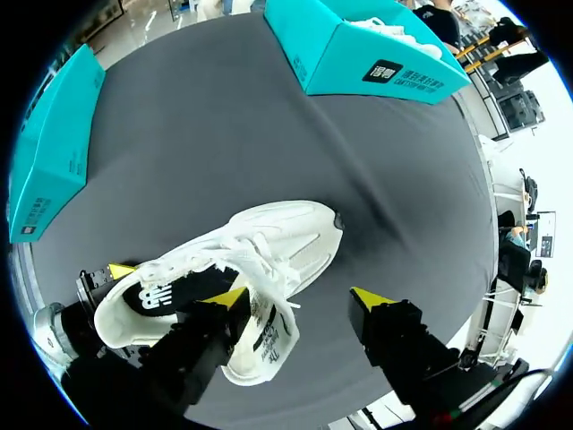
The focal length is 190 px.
How far does the spot at (350, 239) lie from the point of view of this shot? No need to be exact. 250 millimeters
distance from camera to the spot at (218, 163)? No need to be exact. 210 millimeters
I'd like to know the distance between the spot at (218, 155) and the spot at (320, 97). No need to be exact. 174 millimeters
What distance is the spot at (218, 155) from the camera at? No need to be exact. 210 millimeters
